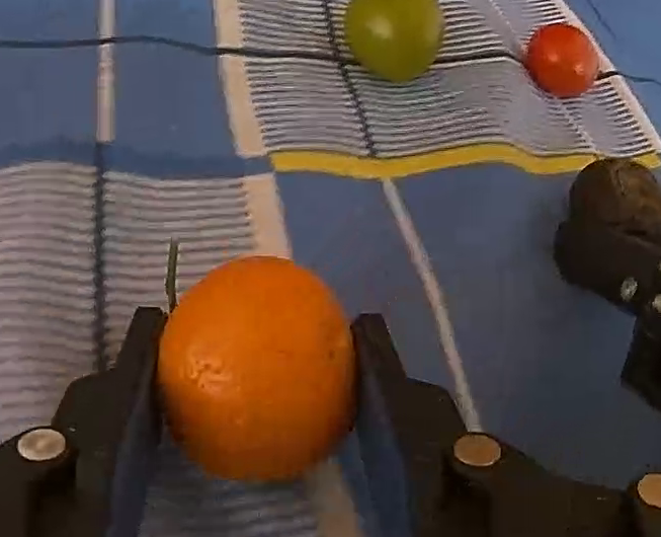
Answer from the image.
depth of the surface at <162, 325>
I need it in cm.
Answer:
11.1
Which has the larger distance to the camera, the surface at <493, 267> or the surface at <483, 103>?
Answer:
surface at <483, 103>
Which is at less depth: the surface at <31, 166> or the surface at <6, 458>?
Answer:
surface at <6, 458>
distance from camera to the surface at <260, 461>? I need it in cm.
Answer:
10.0
Measure the surface at <493, 267> to the surface at <483, 103>, straight line. I need it in cm.
Answer:
6.9
Quick one: depth of the surface at <15, 444>? I need it in cm.
Answer:
7.7
